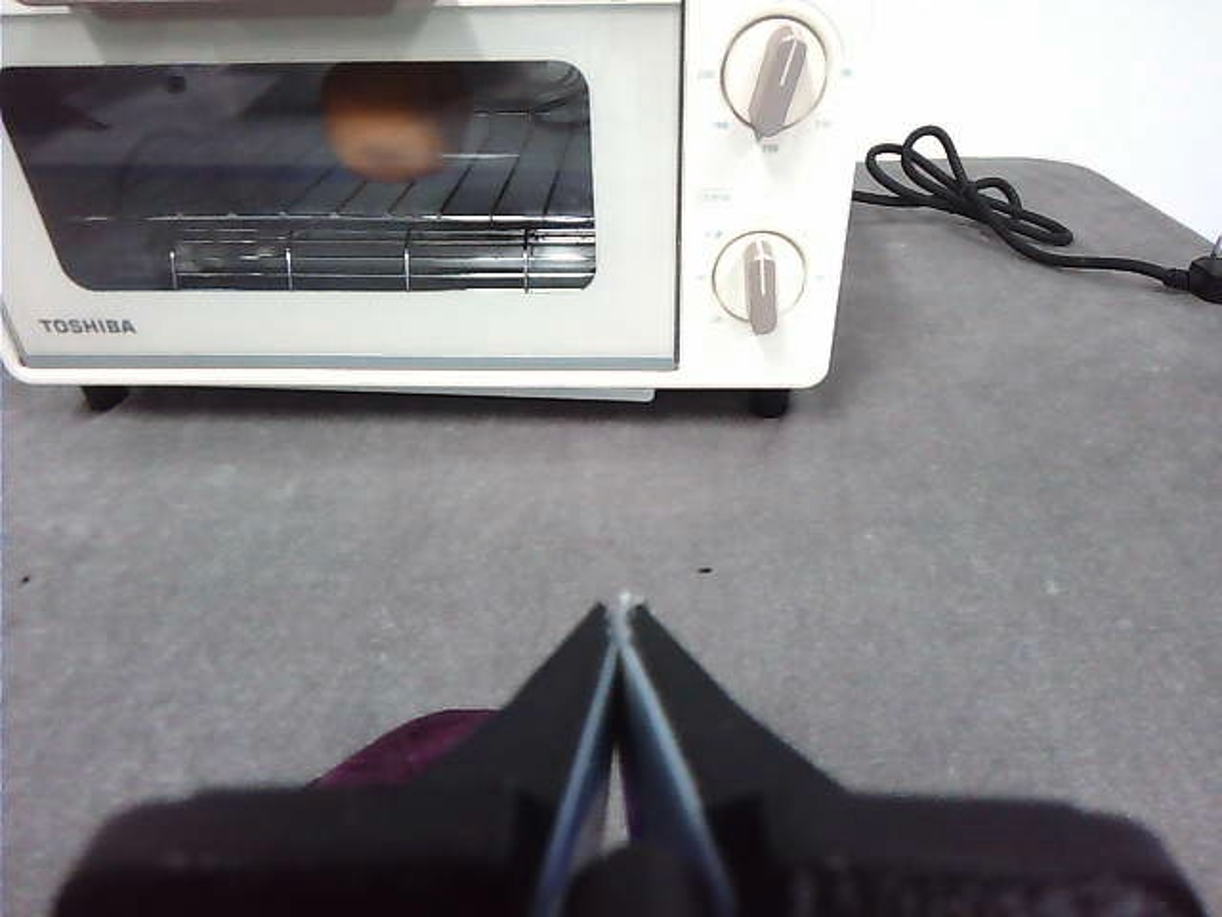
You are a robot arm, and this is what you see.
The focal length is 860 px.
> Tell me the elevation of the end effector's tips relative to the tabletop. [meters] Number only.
0.115
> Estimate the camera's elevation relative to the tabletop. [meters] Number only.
0.211
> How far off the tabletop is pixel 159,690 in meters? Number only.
0.000
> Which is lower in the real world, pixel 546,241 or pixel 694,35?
pixel 546,241
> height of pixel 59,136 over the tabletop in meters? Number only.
0.130
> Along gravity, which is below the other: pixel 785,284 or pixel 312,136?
pixel 785,284
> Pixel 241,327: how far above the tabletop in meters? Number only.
0.052
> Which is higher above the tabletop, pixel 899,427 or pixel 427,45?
pixel 427,45
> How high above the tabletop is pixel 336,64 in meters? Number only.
0.155
